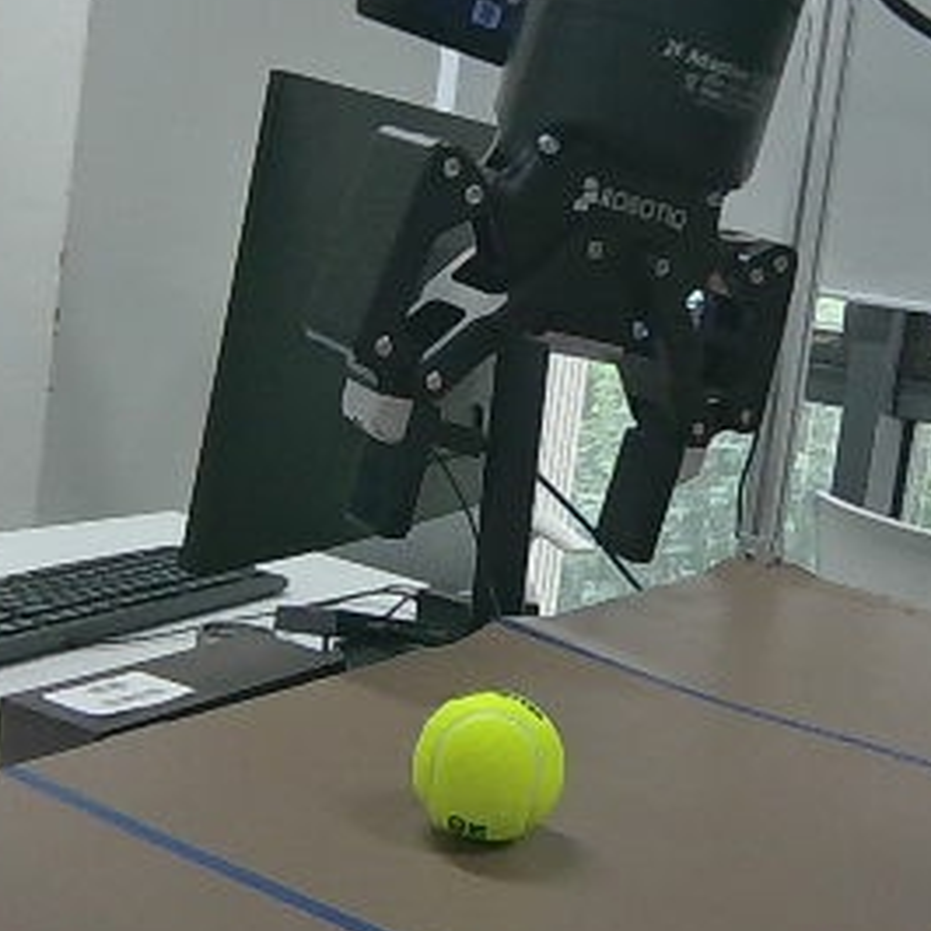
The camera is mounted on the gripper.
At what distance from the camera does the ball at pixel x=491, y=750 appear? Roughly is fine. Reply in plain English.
The camera sees the ball at pixel x=491, y=750 at a depth of 72 cm.

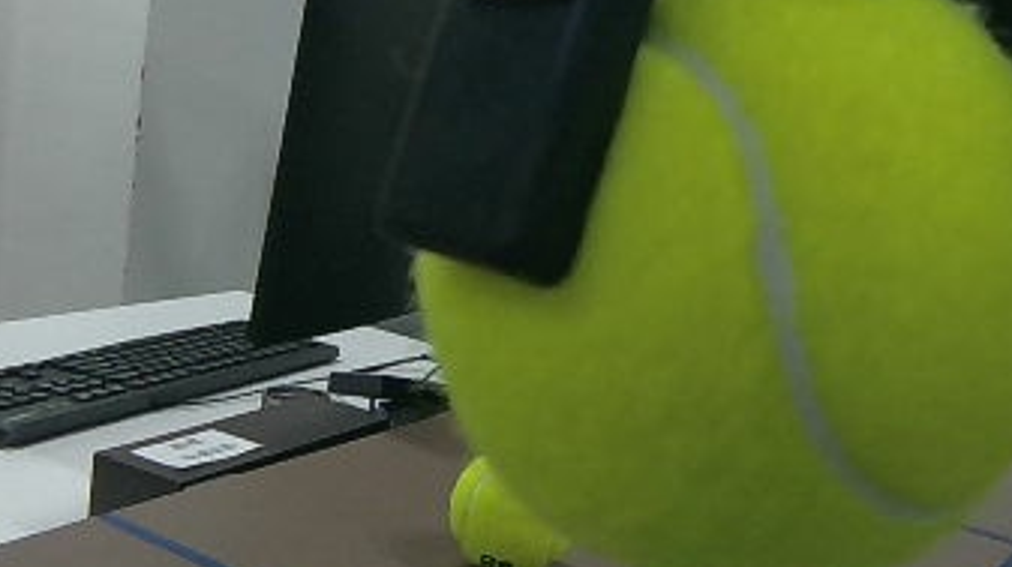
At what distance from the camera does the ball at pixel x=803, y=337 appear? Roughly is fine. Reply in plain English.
The camera sees the ball at pixel x=803, y=337 at a depth of 12 cm.

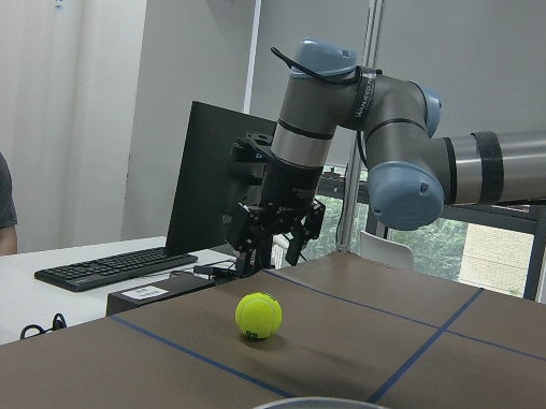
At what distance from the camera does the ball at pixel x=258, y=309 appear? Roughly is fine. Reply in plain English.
The camera sees the ball at pixel x=258, y=309 at a depth of 72 cm.

